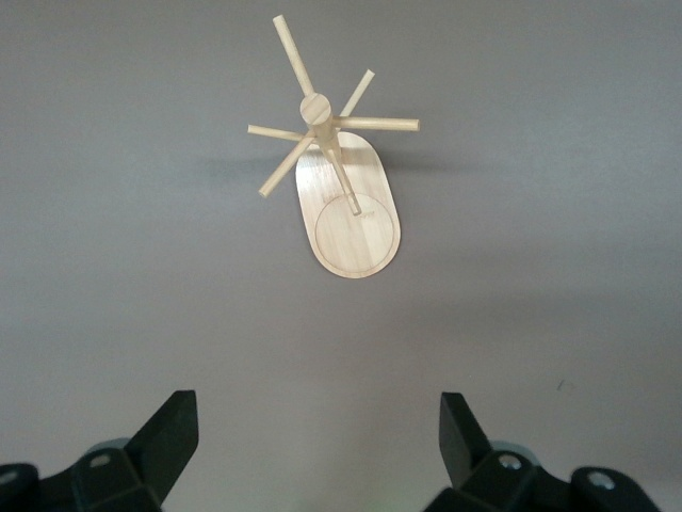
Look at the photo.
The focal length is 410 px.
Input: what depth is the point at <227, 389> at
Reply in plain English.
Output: Approximately 664mm.
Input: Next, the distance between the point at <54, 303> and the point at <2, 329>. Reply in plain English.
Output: They're about 98mm apart.
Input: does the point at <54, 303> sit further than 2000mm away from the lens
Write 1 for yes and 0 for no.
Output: 0
